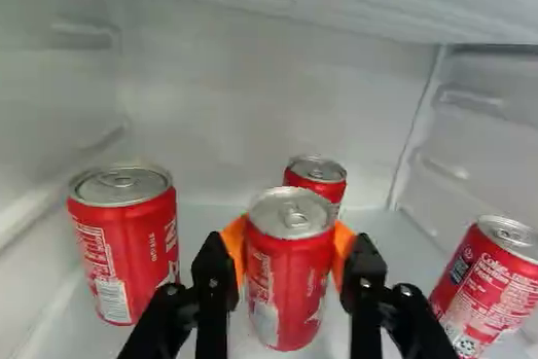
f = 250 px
What's the end-to-end length of the larger-looking red can @ (123, 247)?
Answer:
4.4 in.
Along the viewing direction, how far away is the larger-looking red can @ (123, 247)?
Answer:
5.6 in.
the depth at the tilted red can @ (498, 284)?
Answer:
6.2 in.
